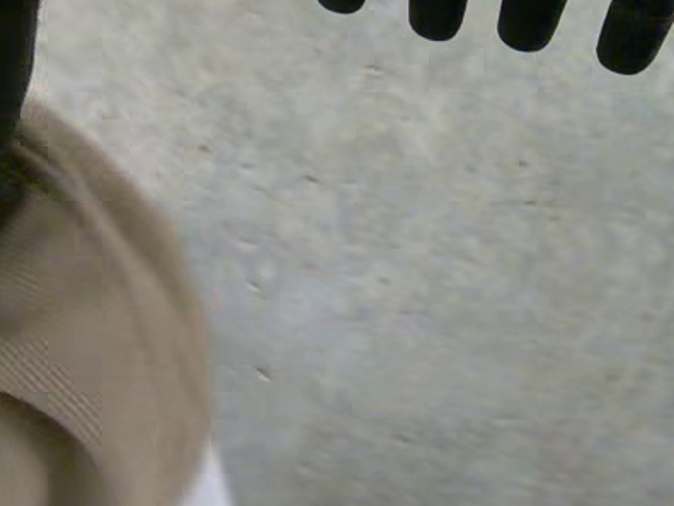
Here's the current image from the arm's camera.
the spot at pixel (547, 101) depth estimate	58.7 centimetres.
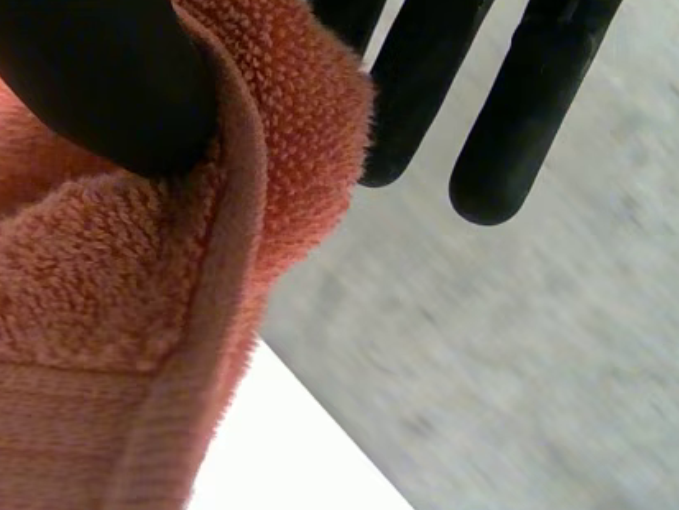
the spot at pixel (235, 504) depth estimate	51.8 centimetres.
